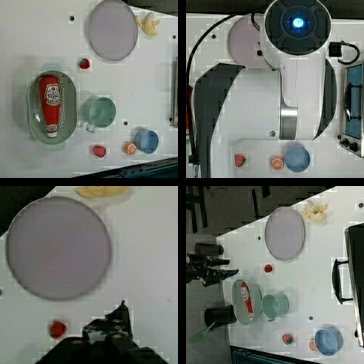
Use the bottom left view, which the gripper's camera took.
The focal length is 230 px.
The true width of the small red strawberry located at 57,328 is 43 millimeters.
